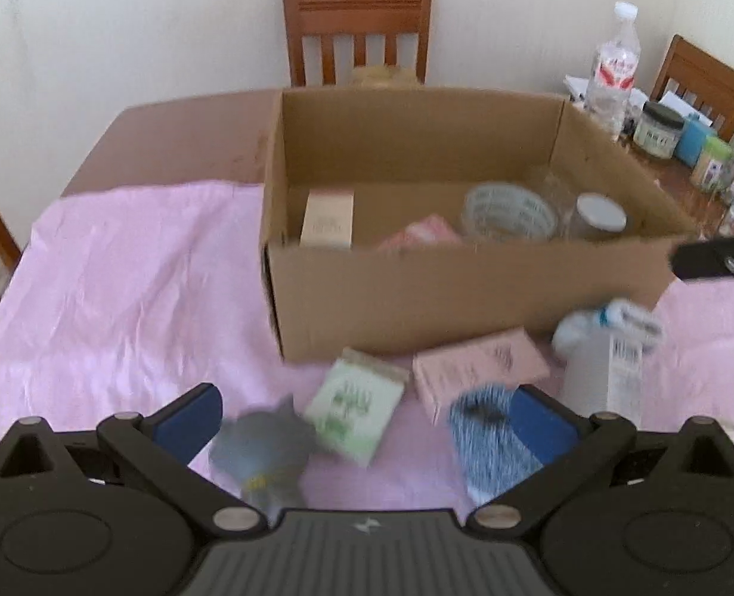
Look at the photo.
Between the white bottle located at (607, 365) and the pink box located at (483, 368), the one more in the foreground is the white bottle.
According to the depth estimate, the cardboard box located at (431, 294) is 24.2cm from the camera.
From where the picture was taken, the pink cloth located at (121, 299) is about 31.4cm away.
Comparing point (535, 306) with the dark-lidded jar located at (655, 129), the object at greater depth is the dark-lidded jar located at (655, 129).
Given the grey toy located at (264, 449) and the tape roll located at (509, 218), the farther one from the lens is the tape roll.
